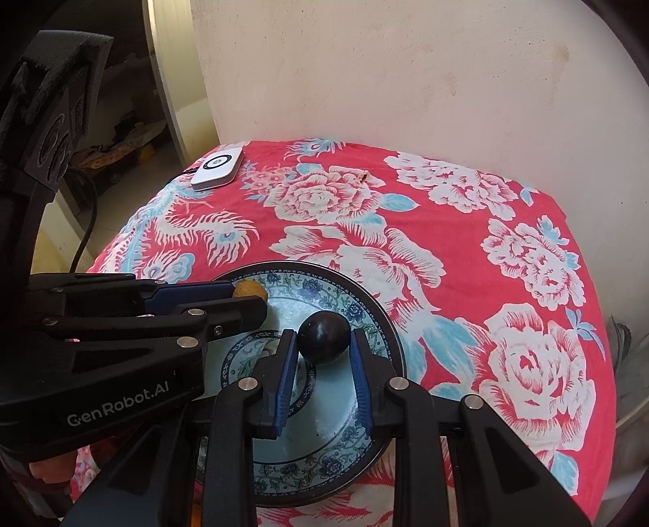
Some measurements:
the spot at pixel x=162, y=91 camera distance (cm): 84.4
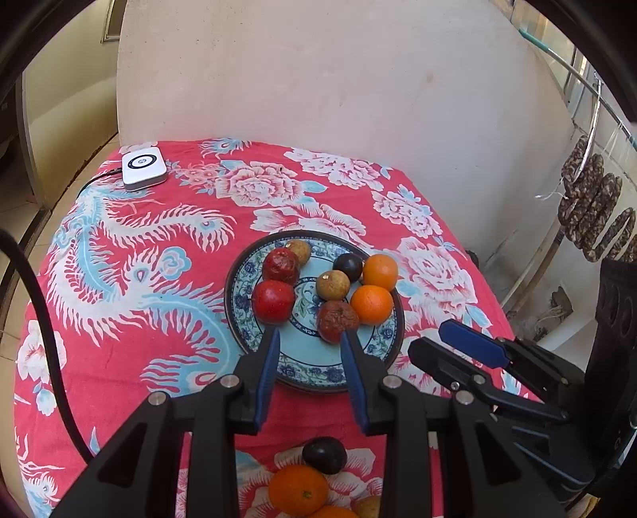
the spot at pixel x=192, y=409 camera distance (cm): 6.6
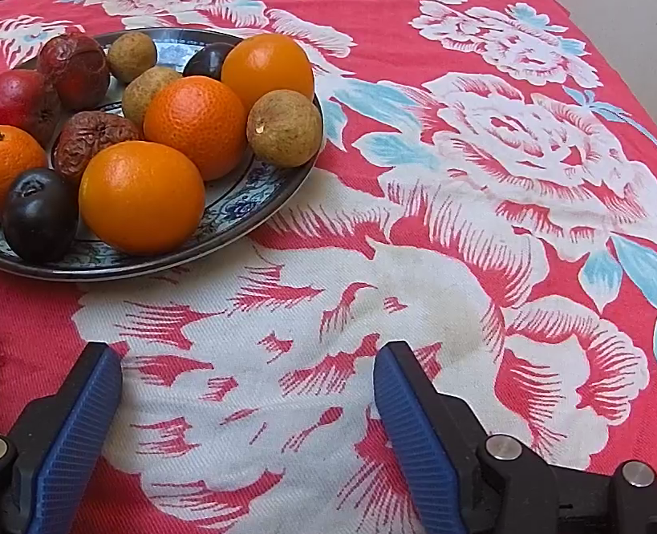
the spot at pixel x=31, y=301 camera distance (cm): 12.7
